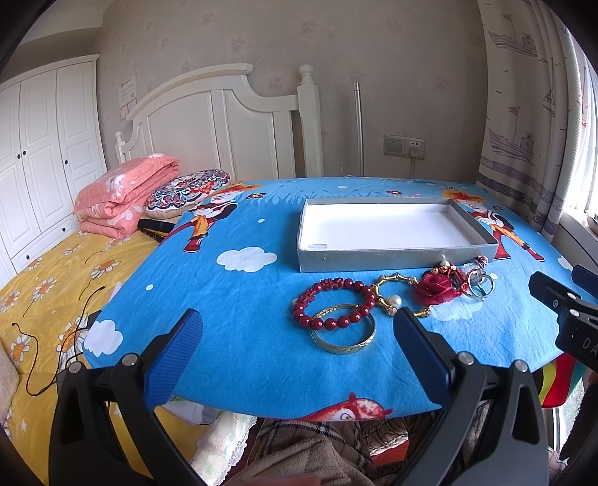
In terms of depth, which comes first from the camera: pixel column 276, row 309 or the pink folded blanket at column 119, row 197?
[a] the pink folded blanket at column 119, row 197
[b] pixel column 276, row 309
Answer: b
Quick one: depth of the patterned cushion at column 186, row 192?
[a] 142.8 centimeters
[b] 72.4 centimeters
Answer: b
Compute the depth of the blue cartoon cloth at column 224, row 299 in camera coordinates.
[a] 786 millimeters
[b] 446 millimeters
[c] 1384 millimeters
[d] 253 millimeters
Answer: d
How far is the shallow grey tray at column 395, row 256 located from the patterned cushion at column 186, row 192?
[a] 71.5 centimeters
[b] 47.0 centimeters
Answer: a
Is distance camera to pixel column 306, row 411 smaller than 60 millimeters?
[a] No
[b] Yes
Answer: a
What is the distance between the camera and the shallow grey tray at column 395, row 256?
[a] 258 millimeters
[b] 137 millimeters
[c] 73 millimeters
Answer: a
